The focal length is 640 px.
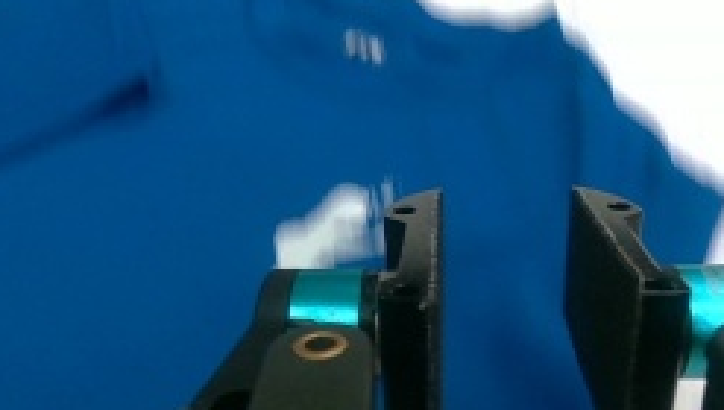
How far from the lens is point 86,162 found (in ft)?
0.747

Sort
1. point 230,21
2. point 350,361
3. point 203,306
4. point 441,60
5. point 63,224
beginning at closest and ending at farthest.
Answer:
point 350,361 → point 203,306 → point 63,224 → point 441,60 → point 230,21

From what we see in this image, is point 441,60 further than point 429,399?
Yes

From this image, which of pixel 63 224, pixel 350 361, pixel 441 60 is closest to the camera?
pixel 350 361

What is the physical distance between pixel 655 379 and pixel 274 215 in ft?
0.467

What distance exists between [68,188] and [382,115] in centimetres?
10.5

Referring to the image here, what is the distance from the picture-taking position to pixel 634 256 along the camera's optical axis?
83 millimetres

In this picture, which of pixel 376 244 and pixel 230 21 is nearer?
pixel 376 244

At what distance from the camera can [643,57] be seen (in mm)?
231

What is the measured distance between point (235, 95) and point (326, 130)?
4.0cm

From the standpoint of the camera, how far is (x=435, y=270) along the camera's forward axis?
8.7 centimetres

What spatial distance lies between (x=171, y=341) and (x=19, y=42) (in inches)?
6.17

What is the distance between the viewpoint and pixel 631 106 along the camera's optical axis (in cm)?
21.7

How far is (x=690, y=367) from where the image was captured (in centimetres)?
7.6

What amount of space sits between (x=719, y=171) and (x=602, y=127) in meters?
0.041

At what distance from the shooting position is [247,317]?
182mm

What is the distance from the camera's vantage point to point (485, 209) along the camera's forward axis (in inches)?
7.55

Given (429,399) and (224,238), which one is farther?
(224,238)

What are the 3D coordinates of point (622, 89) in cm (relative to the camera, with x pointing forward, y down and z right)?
(22.3, -4.2, 9.4)

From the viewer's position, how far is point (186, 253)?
0.199m

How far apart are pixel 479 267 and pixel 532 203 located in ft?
0.091

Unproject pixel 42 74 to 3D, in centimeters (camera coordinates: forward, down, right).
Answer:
(25.8, -4.8, -11.8)

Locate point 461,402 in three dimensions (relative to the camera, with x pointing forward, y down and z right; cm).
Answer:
(15.6, 5.0, 2.5)
